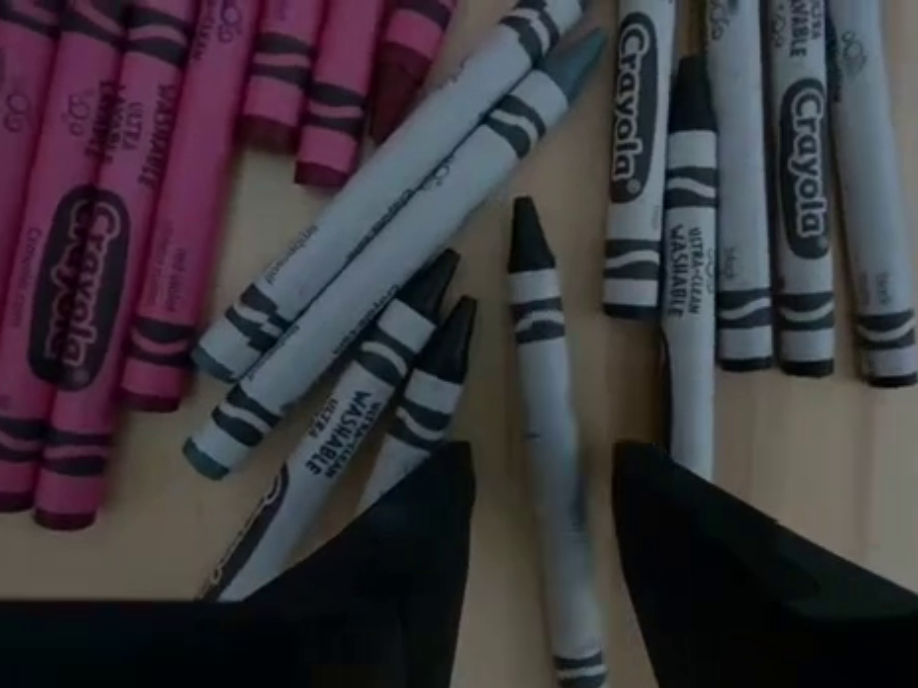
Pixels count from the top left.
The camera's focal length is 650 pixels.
The fingertips would draw level with the grey crayon located at (867, 151) after a forward move of 1.6 centimeters.
The alignment correction needed for the magenta crayon located at (70, 137) in the tool frame is 6.7 centimeters left and 5.3 centimeters up.
To reach the grey crayon located at (867, 151), the hand has to go right.
Aiming the tool tip at the pink crayon located at (177, 269) without moving forward requires 5.4 centimeters left and 3.5 centimeters up.
